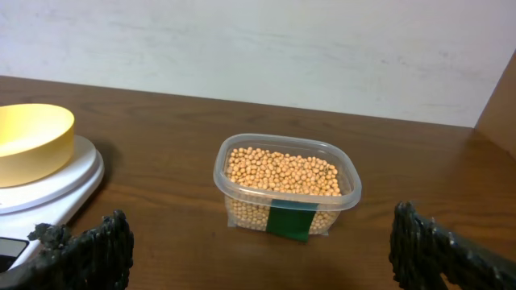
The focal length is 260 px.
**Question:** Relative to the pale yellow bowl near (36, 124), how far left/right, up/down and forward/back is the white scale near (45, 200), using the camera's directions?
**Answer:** 5.8 cm to the right; 8.3 cm down; 5.8 cm back

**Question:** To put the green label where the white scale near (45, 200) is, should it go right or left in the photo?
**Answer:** left

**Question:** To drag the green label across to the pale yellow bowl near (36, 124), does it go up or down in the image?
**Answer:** up

